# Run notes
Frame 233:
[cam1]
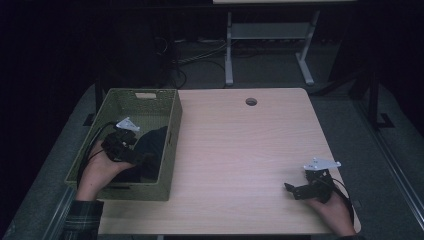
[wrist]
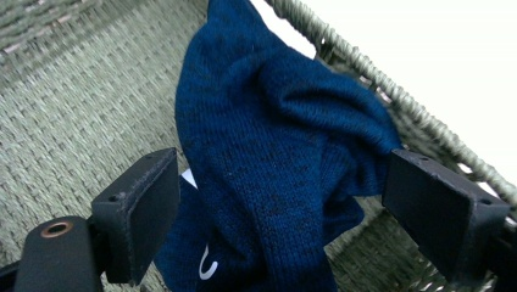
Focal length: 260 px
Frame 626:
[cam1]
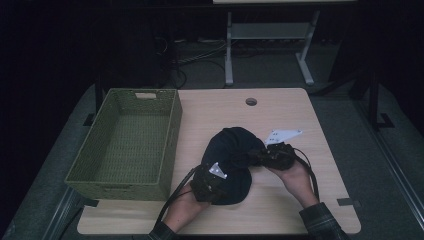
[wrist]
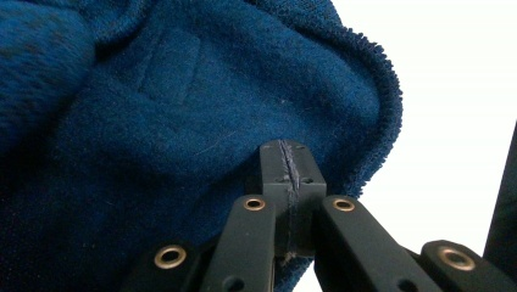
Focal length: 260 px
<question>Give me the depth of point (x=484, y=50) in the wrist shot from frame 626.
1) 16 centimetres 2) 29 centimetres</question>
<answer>1)</answer>
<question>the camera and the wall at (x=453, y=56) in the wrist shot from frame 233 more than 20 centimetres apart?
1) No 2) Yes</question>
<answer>2)</answer>
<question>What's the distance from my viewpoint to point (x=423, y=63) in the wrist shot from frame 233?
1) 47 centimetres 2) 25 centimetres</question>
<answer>2)</answer>
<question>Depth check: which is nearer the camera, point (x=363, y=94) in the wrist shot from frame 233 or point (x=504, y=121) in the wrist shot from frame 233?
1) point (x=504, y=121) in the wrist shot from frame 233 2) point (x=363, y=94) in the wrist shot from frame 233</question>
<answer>2)</answer>
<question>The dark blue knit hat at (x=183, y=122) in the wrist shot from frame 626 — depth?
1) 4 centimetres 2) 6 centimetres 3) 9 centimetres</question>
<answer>3)</answer>
